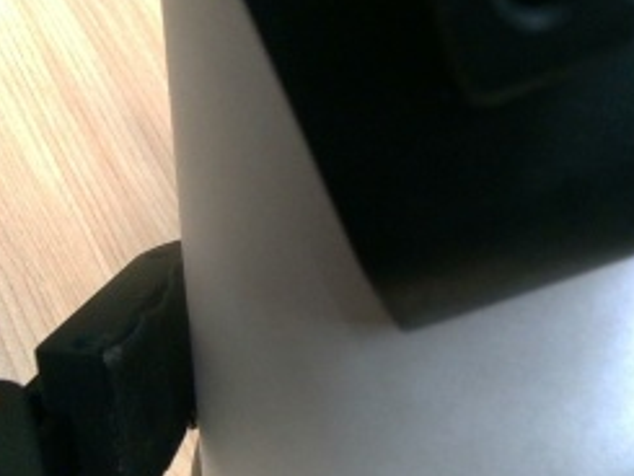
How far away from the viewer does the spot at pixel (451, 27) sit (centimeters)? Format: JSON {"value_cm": 4.2}
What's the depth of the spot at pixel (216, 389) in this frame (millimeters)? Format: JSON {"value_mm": 70}
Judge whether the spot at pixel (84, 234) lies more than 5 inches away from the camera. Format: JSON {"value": true}
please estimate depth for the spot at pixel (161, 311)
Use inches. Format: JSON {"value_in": 2.9}
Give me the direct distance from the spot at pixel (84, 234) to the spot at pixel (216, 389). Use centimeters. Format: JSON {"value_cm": 15.6}
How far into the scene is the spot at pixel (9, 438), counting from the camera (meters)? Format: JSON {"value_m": 0.060}
